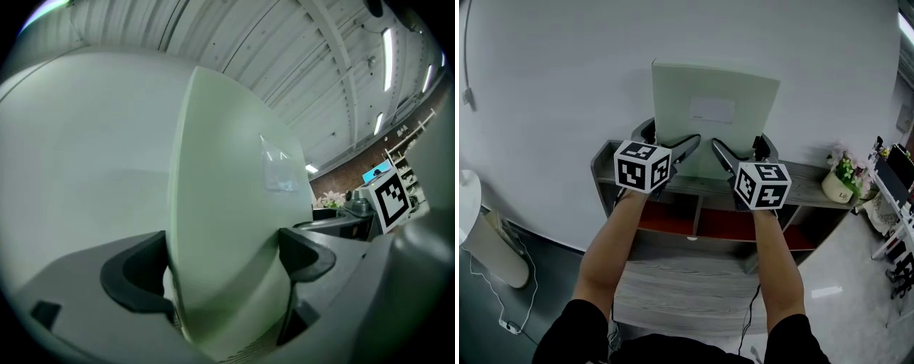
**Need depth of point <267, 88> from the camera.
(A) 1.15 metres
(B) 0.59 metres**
(A) 1.15 metres

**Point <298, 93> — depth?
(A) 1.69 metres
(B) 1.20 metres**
(B) 1.20 metres

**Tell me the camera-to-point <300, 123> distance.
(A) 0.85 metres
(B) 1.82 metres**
(B) 1.82 metres

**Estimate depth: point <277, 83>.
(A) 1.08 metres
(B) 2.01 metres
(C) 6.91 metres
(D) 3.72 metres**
(A) 1.08 metres

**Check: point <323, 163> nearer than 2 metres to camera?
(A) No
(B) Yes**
(A) No

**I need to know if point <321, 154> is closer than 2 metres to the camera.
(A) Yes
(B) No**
(B) No

